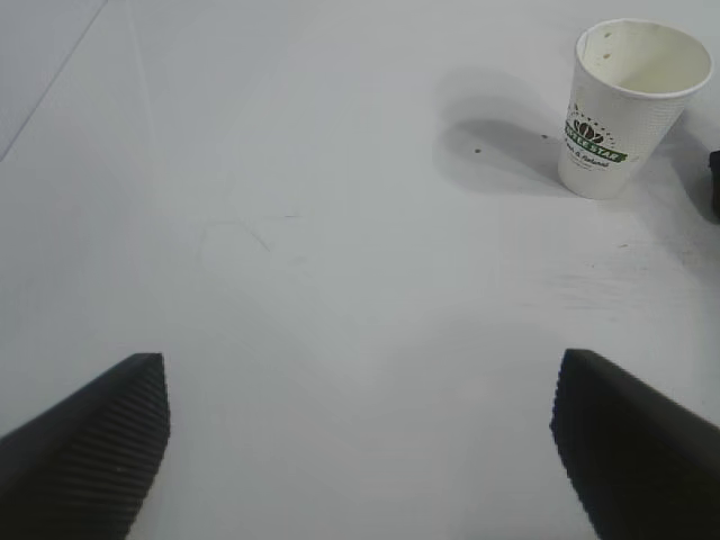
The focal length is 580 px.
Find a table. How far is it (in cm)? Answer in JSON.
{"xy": [338, 225], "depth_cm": 45.5}
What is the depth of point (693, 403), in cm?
36.4
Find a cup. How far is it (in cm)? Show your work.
Pixel: (624, 107)
Edges: (574, 68), (663, 138)
Size in the image = √((663 − 574)² + (138 − 68)²) = 113 px
Real size ≈ 8.0 cm
Depth = focal length × real size / size in the image = 580 × 8.0 / 113 = 41.1 cm
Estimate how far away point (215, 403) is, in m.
0.373
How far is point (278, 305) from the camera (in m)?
0.414
